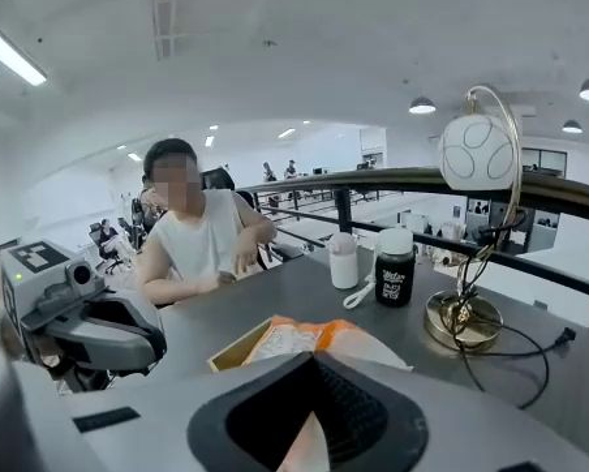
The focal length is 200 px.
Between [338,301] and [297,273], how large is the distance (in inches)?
7.93

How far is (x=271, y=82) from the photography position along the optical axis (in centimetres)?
299.5

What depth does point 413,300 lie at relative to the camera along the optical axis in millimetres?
374

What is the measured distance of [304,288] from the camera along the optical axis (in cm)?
51.0

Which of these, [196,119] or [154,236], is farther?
[196,119]

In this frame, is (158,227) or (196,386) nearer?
(196,386)

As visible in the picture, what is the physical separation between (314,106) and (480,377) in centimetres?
429.3

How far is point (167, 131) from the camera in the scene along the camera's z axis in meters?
3.02

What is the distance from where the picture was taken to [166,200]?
0.59 metres

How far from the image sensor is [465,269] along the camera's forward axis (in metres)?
0.26

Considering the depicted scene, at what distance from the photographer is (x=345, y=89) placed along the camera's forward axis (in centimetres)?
334.7

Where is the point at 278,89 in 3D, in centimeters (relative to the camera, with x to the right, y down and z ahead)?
(-32.7, -256.5, 311.2)

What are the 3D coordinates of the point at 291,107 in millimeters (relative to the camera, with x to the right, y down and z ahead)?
(-99, -2398, 3424)

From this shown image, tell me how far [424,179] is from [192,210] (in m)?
0.76

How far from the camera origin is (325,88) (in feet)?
10.70

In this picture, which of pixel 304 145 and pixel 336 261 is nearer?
pixel 336 261

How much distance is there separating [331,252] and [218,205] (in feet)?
1.56
